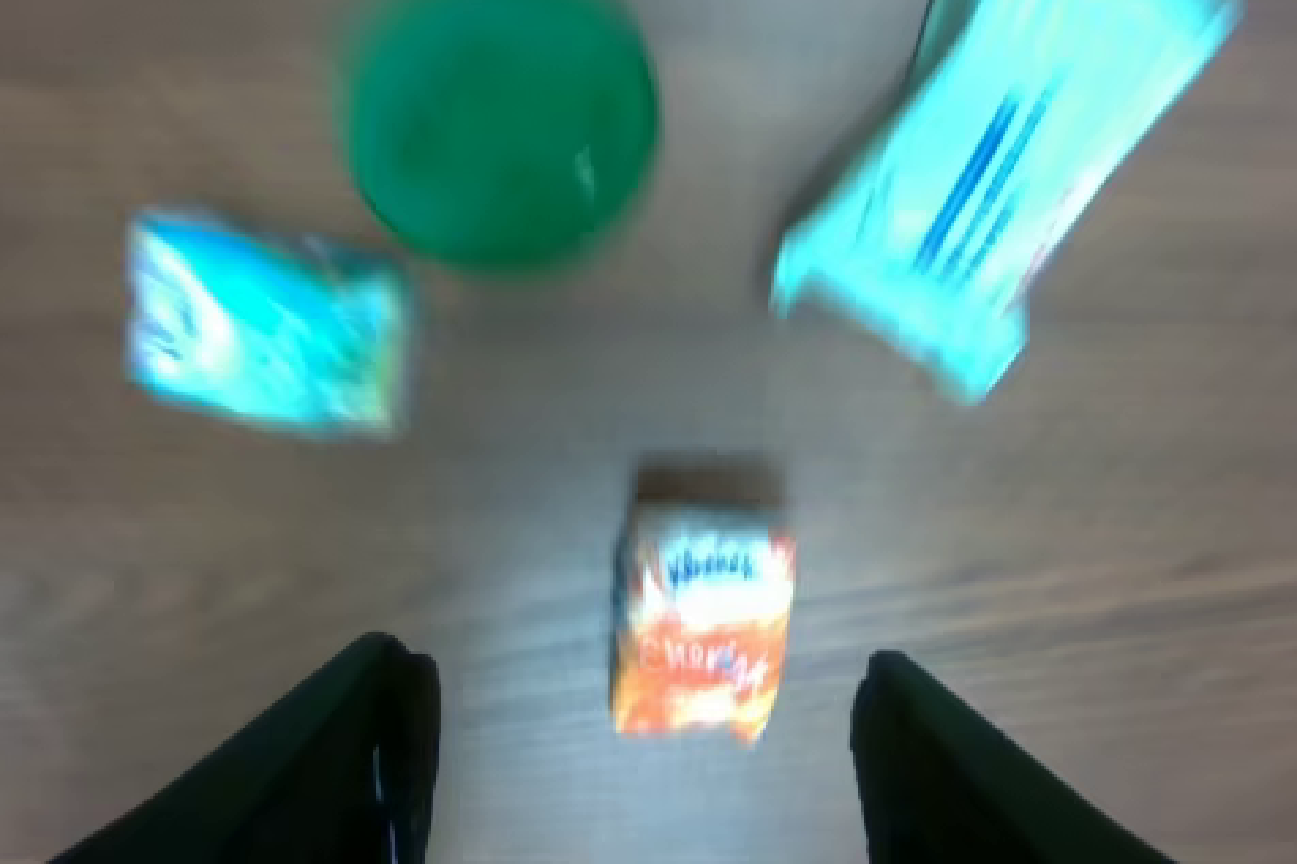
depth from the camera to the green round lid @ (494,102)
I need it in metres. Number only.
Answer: 0.173
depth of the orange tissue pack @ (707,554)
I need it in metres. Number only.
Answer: 0.254
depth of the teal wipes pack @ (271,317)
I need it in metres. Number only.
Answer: 0.242
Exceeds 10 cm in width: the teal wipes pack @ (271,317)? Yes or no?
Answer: No.
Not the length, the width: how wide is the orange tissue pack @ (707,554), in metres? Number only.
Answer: 0.049
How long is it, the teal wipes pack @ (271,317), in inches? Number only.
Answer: 3.0
